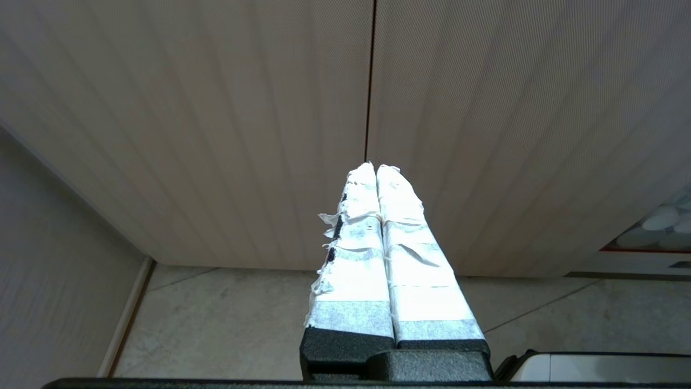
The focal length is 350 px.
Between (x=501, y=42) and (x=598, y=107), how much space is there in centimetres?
13.7

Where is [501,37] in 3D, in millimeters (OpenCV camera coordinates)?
(129, -134, 292)

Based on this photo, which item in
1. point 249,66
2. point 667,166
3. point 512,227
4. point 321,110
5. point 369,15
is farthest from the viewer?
point 512,227

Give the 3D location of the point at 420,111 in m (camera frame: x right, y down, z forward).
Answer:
(0.077, -0.090, 0.362)

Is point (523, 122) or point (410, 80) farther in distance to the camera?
point (523, 122)

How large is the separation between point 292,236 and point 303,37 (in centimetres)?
37.0

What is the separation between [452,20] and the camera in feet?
0.922

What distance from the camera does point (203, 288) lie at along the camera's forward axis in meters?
0.750

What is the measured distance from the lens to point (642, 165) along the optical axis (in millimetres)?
415

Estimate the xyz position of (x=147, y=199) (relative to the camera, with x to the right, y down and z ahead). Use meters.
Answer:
(-0.295, 0.002, 0.521)

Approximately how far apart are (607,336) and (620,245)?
0.595 feet

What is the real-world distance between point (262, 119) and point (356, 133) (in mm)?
102

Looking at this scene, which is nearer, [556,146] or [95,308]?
[556,146]

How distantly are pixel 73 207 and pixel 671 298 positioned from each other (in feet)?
3.754

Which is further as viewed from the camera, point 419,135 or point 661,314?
point 661,314

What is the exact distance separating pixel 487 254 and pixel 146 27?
59.2 cm

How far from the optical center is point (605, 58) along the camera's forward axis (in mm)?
302

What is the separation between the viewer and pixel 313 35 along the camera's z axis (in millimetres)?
297

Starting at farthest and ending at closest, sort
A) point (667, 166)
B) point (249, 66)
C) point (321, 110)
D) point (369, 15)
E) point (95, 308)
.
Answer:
point (95, 308) > point (667, 166) > point (321, 110) > point (249, 66) > point (369, 15)

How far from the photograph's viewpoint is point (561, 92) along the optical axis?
334 millimetres

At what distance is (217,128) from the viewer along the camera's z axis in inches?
15.51

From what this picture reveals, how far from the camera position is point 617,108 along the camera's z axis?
0.347 meters

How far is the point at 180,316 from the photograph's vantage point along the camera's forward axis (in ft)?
2.345
